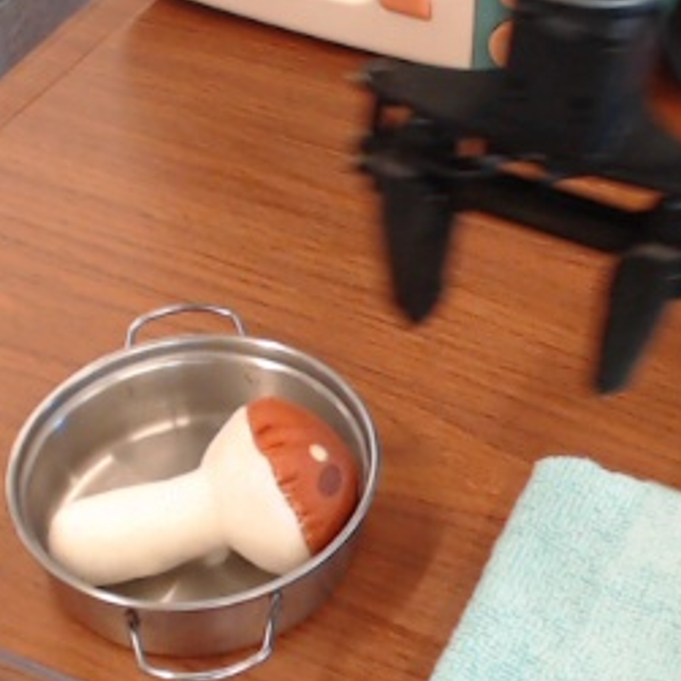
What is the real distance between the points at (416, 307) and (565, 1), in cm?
10.7
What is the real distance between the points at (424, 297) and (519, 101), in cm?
7.4
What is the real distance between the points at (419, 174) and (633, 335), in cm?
6.7
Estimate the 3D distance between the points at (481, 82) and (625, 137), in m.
0.040
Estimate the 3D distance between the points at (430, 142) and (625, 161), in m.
0.051
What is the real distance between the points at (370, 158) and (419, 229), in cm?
2.3
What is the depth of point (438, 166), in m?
0.416
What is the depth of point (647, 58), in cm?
40.5
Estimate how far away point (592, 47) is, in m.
0.375
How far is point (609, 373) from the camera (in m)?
0.426
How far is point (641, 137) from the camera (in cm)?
40.5
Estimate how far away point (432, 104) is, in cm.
40.4
